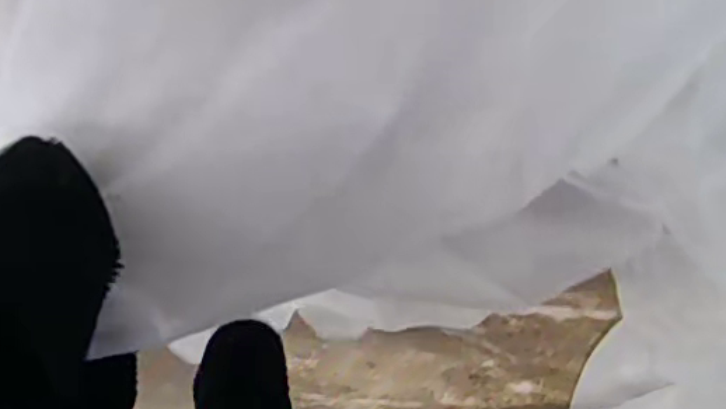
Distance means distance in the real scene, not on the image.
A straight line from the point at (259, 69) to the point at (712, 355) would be 0.16 m long.
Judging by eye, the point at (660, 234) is 0.19 m from the camera.
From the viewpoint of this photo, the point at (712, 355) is 0.23 m away.
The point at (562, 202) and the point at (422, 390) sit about 0.13 m from each other.
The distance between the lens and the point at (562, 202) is 0.18 m.
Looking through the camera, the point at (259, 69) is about 0.14 m away.
